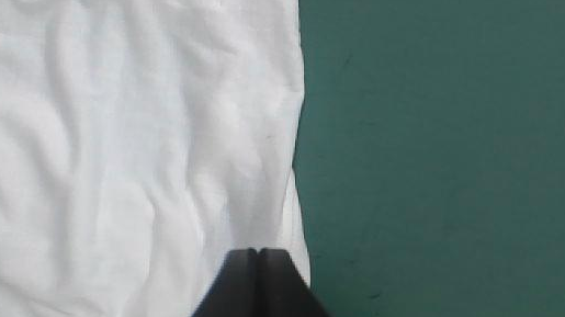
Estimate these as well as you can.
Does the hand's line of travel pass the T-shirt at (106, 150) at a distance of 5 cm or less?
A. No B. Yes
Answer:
A
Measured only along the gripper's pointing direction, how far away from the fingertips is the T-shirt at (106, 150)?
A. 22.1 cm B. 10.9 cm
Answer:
A
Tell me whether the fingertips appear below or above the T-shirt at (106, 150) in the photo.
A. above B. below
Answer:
B
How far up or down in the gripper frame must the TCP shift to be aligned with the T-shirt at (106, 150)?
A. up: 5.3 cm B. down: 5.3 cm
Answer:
B
